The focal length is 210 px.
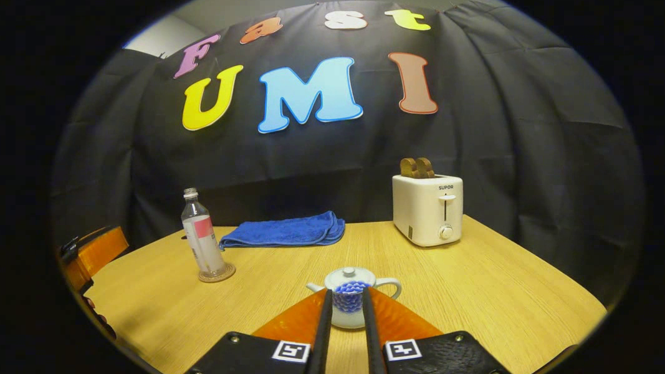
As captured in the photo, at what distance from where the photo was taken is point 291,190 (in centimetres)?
64.0

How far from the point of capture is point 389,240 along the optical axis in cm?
45.7

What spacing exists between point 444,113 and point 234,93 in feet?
2.557

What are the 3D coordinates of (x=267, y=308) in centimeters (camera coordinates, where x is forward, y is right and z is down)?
(23.0, -10.0, 19.6)

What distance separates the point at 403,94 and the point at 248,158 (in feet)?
1.912

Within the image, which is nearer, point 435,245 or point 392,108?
point 435,245

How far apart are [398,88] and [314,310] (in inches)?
28.43

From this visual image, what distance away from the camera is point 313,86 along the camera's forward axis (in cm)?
60.7

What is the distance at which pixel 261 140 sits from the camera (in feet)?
2.067

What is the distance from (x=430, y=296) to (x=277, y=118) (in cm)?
67.6

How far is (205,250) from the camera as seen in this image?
11.91 inches

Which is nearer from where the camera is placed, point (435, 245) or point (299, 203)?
point (435, 245)

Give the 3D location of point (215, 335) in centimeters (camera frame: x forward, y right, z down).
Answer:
(15.3, -15.9, 21.0)

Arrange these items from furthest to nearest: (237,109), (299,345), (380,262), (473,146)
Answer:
(237,109) > (473,146) > (380,262) > (299,345)

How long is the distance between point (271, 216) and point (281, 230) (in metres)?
0.142

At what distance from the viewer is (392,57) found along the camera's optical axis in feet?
1.911

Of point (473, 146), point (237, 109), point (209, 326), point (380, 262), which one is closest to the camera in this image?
point (209, 326)

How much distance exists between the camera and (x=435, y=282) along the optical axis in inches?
9.87

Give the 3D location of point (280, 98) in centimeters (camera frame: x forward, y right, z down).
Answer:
(61.7, -18.4, -35.2)

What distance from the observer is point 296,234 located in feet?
1.663

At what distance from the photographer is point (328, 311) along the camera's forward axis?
10.0cm

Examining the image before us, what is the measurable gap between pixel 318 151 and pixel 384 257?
406mm
